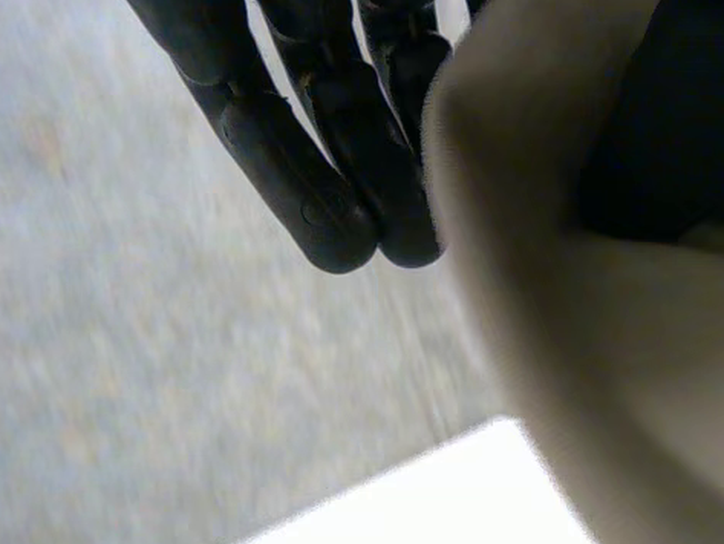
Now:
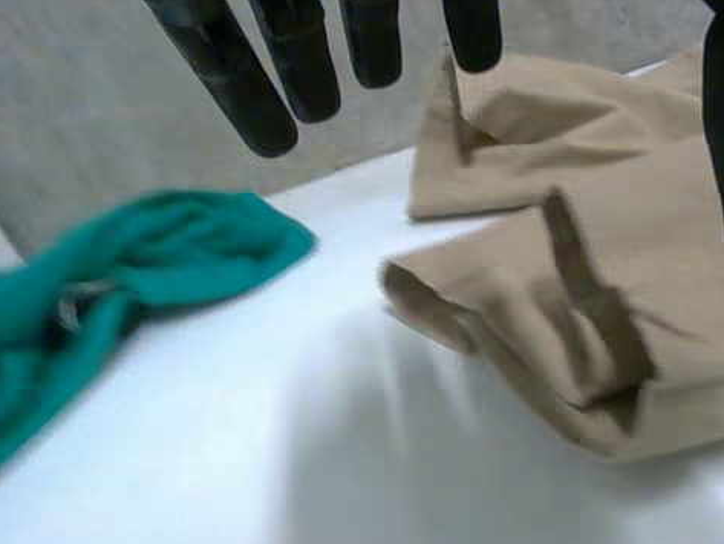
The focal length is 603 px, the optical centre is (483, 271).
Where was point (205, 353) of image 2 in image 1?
out of view
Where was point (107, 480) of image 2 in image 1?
out of view
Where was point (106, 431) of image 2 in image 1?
out of view
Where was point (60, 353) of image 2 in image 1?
out of view
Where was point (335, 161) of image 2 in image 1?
[219, 542]
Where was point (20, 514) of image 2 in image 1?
out of view
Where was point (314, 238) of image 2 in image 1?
out of view
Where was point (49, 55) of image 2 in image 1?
out of view
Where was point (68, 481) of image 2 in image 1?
out of view
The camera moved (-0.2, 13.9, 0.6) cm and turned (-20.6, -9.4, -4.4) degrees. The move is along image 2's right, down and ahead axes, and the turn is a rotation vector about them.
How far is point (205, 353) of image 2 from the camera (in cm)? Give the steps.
In image 1: out of view, so can't triangulate
Depth by eye: about 31.2 cm
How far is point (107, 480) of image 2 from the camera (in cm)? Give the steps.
In image 1: out of view, so can't triangulate
Depth by eye: about 23.9 cm
